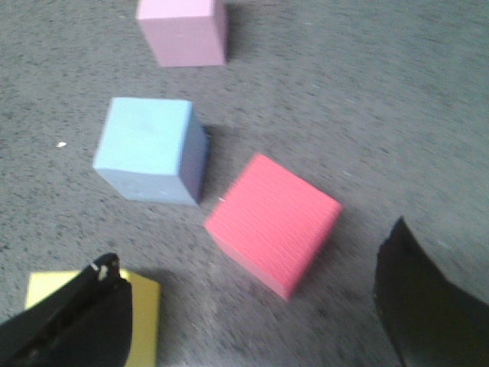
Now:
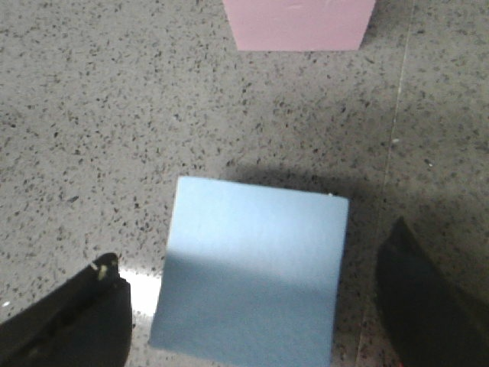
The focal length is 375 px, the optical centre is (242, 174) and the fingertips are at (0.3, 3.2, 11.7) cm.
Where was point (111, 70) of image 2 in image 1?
[88, 79]
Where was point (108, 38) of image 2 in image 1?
[88, 64]
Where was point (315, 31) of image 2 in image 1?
[197, 51]
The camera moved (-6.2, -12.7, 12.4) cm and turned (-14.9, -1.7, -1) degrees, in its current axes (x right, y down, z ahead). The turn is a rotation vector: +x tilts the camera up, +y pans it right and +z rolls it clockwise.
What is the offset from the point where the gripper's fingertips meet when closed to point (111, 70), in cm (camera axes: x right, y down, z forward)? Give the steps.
Match in image 1: (88, 79)
Lens distortion: small
Corrected for the turn = (88, 79) rotated by (14.9, 1.7, 1) degrees = (88, -36)
Parallax in y = -36 - 70 = -106 px
Pixels from centre = -36 - 174 = -210 px
Depth = (focal length × move down - pixels from centre × move ahead) / parallax = (375 × (-12.7) - (-210) × 12.4) / (-106) = (-4762.5 - (-2604)) / (-106) = -2158.5 / (-106) = 20.4 cm
Right of the camera = (x - centre x) × depth / focal length = (111 - 242) × 20.4 / 375 = -7.1 cm
Down from the camera = (y - centre y) × depth / focal length = (70 - 174) × 20.4 / 375 = -5.7 cm
Offset = (right, down, depth) - fingertips = (-7.1, -5.7, 20.4) - (0.3, 3.2, 11.7) = (-7.4, -8.9, 8.7) cm
Between the fingers? no
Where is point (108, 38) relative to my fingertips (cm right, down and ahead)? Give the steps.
Match in image 1: (88, 64)
Lens distortion: small
Corrected for the turn = (88, 64) rotated by (14.9, 1.7, 1) degrees = (86, -54)
Parallax in y = -54 - 38 = -92 px
Pixels from centre = -54 - 174 = -228 px
Depth = (focal length × move down - pixels from centre × move ahead) / parallax = (375 × (-12.7) - (-228) × 12.4) / (-92) = (-4762.5 - (-2827.2)) / (-92) = -1935.3 / (-92) = 21.0 cm
Right of the camera ≈ -7.4 cm
Down from the camera ≈ -7.5 cm
Offset = (right, down, depth) - fingertips = (-7.4, -7.5, 21.0) - (0.3, 3.2, 11.7) = (-7.7, -10.7, 9.3) cm
Between the fingers? no
